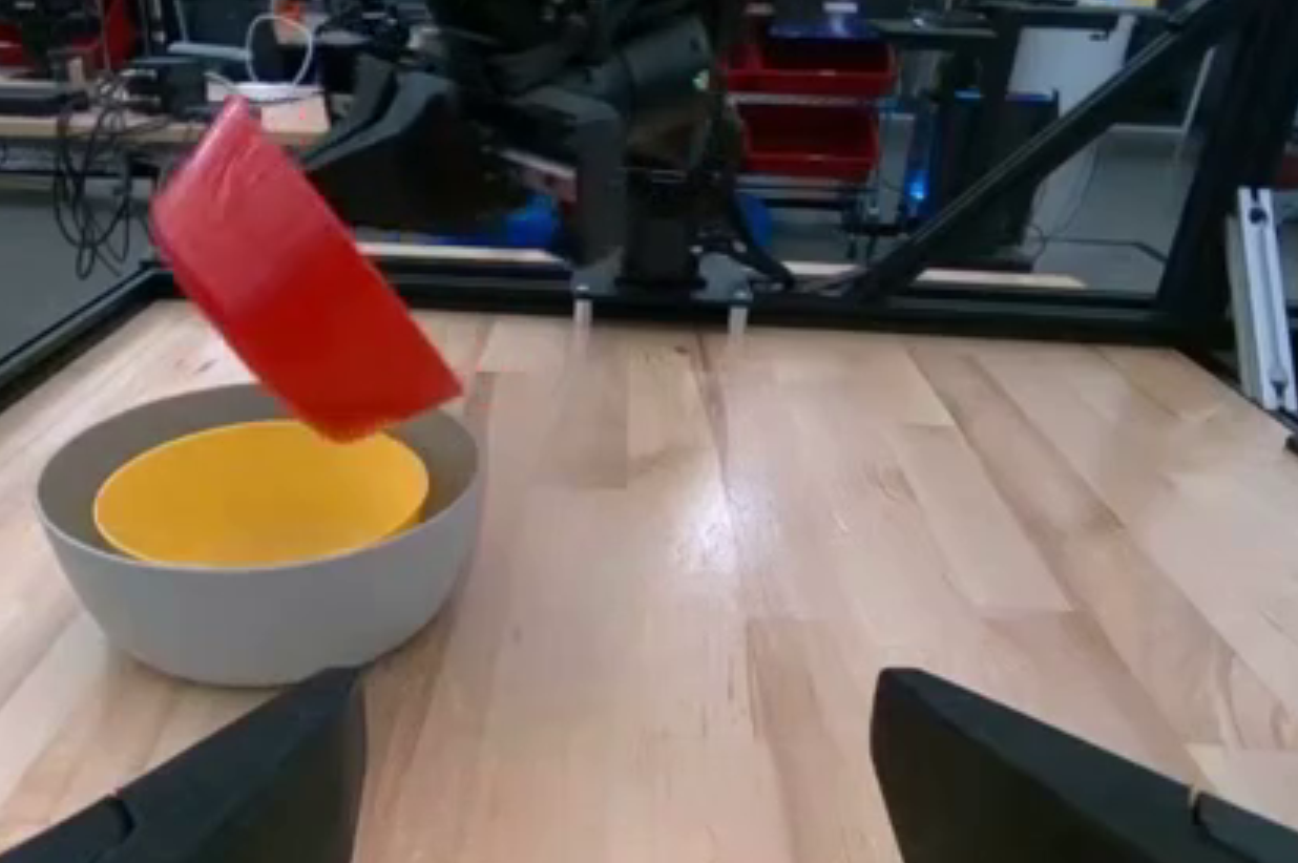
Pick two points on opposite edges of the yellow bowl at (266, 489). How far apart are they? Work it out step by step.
Actual size ~ 12.1 cm
Opposite edges: (99, 491), (426, 491)
Apparent size = 426 - 99 = 327 px
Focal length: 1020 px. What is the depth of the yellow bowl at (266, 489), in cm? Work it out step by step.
Distance from the camera = focal length * actual size / apparent size = 1020 * 12.1 / 327 = 37.7 cm
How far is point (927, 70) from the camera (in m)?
3.479
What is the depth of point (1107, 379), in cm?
65.4
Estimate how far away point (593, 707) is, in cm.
34.6
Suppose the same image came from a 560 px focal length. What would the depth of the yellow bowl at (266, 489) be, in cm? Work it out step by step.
Distance from the camera = focal length * actual size / apparent size = 560 * 12.1 / 327 = 20.7 cm
